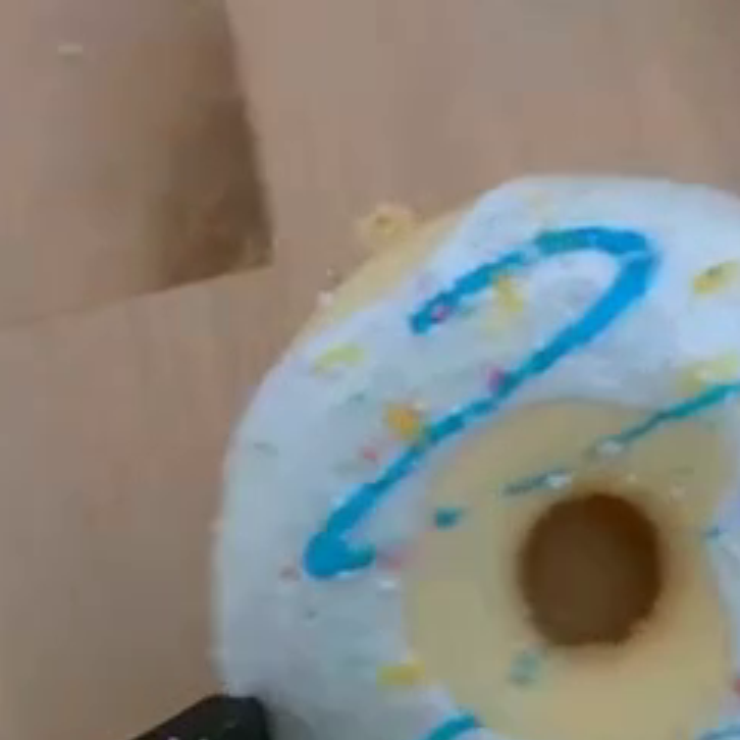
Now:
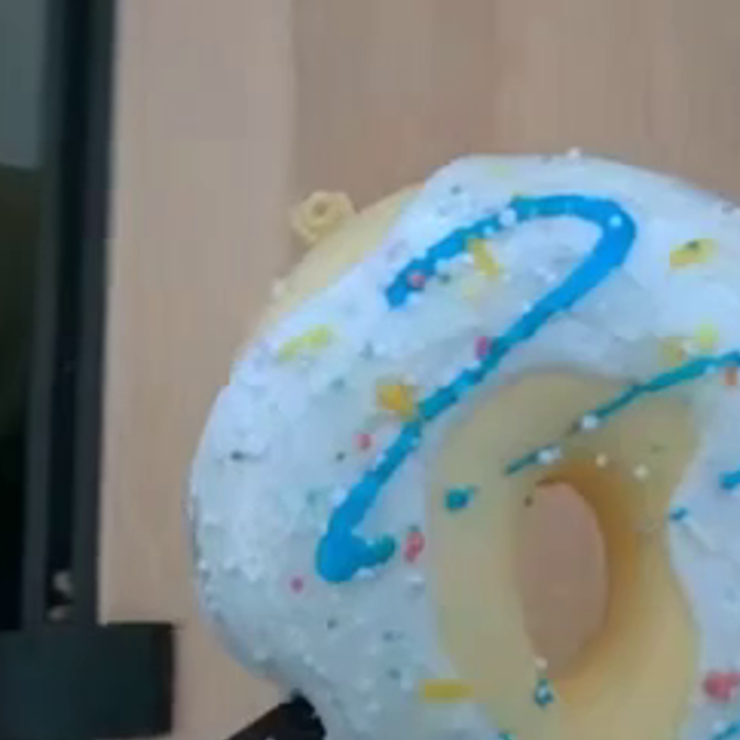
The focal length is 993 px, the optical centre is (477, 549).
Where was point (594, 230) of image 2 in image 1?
moved
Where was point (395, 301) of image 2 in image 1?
moved
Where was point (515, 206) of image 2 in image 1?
moved
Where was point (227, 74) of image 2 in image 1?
out of view
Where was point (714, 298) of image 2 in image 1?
moved
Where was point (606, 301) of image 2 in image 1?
moved
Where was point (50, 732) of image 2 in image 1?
out of view
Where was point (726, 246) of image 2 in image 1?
moved
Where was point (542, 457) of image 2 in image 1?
moved
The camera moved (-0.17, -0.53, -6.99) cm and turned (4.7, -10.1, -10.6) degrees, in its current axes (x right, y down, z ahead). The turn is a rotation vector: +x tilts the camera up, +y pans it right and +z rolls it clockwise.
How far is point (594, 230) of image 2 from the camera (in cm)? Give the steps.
In image 1: it moved, so can't triangulate
Depth by eye ≈ 8.6 cm
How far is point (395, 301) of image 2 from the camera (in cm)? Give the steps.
In image 1: it moved, so can't triangulate
Depth by eye ≈ 8.4 cm
